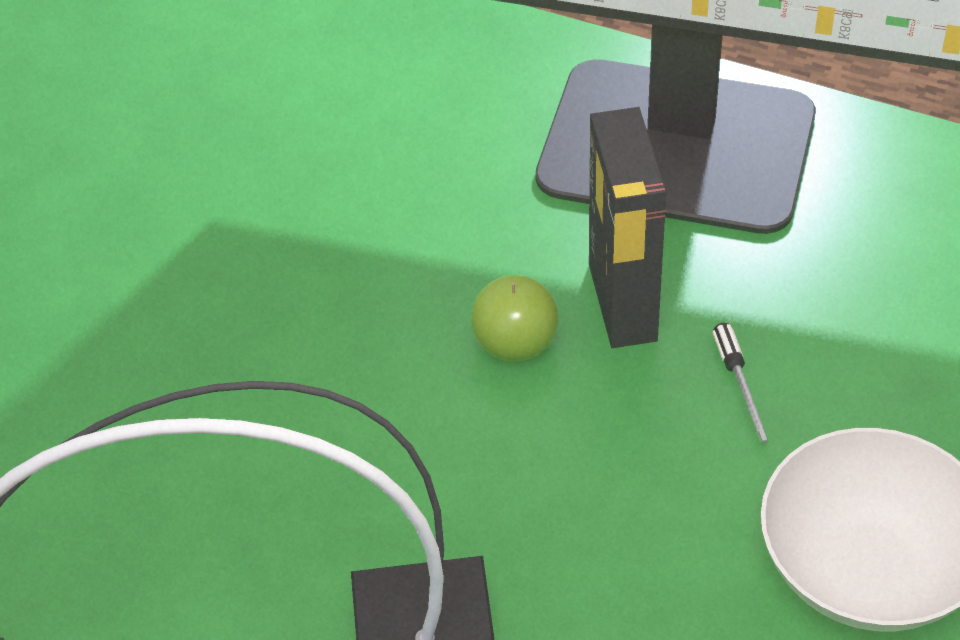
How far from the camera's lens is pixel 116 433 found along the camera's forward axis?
1037mm

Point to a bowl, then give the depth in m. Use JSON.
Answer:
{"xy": [868, 528], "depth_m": 1.304}

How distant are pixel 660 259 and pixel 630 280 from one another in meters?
0.029

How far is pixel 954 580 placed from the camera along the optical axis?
1.256 metres

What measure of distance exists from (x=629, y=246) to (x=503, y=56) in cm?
37.3

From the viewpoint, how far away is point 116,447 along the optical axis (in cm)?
138.1

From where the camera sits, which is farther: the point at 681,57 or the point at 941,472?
the point at 681,57

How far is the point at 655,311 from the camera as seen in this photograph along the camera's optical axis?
4.579ft

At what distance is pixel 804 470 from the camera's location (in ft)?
4.255

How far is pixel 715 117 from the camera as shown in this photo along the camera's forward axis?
156.2 centimetres

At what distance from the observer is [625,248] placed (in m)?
1.333

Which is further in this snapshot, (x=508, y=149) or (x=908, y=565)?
(x=508, y=149)

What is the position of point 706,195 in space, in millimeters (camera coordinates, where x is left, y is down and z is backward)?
(-189, -104, -1510)

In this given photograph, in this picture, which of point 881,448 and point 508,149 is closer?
point 881,448

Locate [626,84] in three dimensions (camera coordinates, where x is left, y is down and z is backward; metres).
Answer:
(-0.130, -0.208, -1.599)

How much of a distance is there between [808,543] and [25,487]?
58.2 cm

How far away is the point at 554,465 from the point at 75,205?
490 mm

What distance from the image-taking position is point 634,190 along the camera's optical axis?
4.248ft

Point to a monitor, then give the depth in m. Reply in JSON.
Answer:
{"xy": [727, 124], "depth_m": 1.563}
